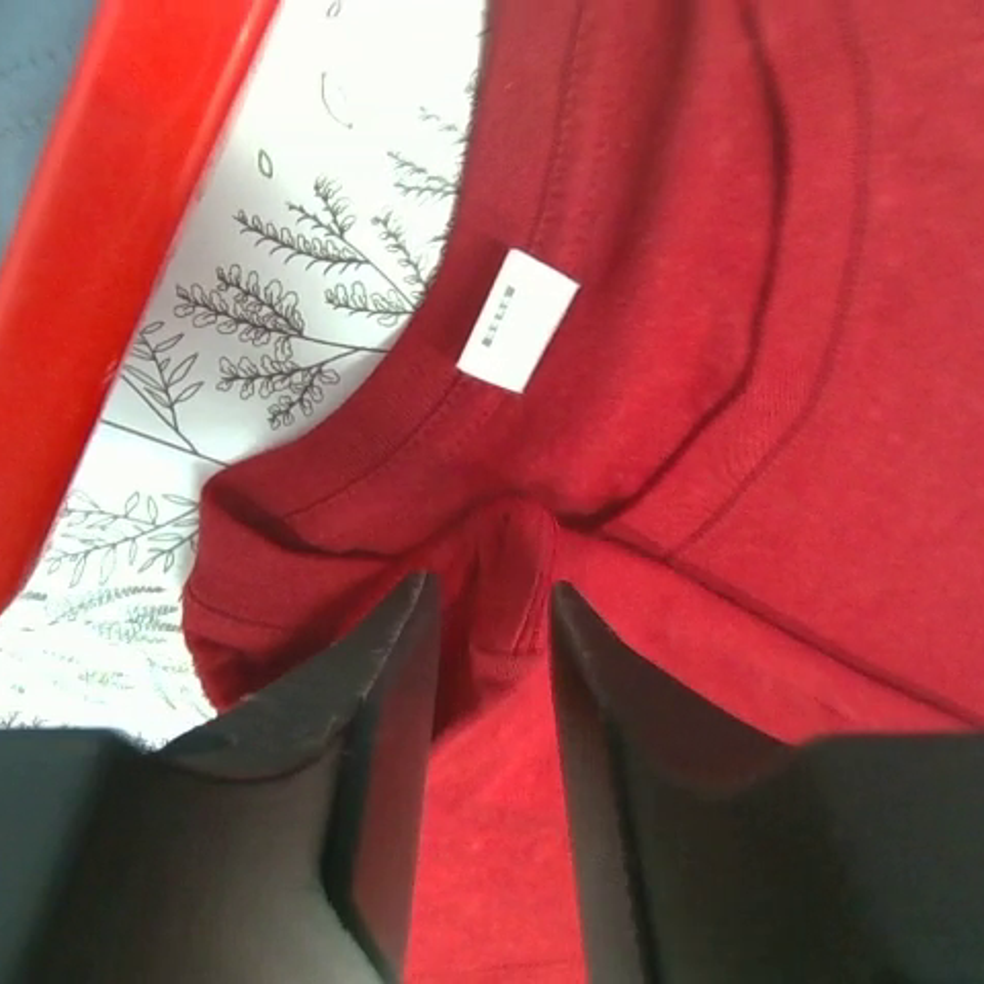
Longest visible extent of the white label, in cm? 3 cm
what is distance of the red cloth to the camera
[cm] 20 cm
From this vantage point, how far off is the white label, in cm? 16 cm
